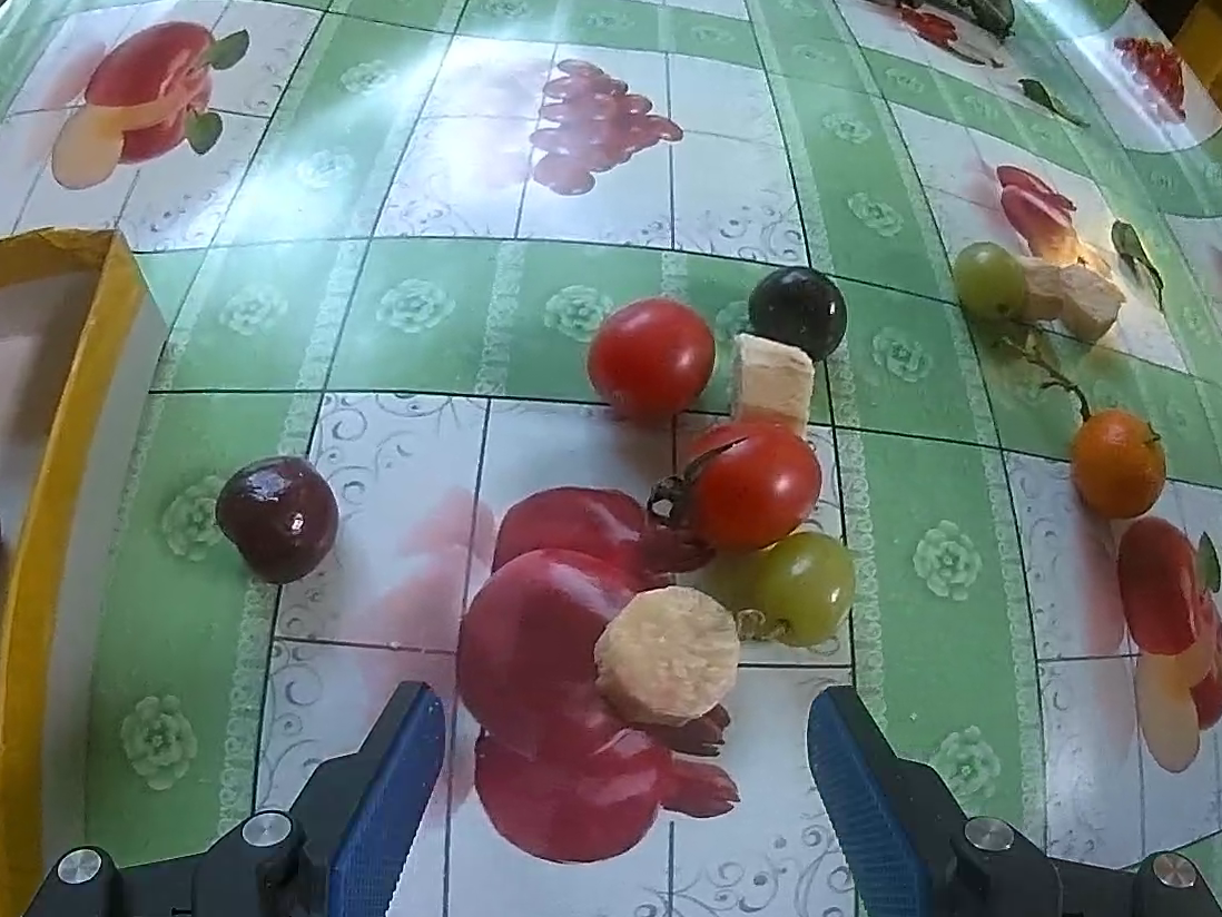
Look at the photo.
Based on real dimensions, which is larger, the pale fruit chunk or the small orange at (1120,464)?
the small orange

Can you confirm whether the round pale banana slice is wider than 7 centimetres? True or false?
false

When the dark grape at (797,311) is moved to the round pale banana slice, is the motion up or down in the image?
down

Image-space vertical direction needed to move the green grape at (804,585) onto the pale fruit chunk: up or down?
up

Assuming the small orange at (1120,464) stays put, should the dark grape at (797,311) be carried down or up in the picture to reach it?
down

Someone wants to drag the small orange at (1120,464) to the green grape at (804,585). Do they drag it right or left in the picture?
left

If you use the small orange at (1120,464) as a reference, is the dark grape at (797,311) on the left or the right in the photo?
left

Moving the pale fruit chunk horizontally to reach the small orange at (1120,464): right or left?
right

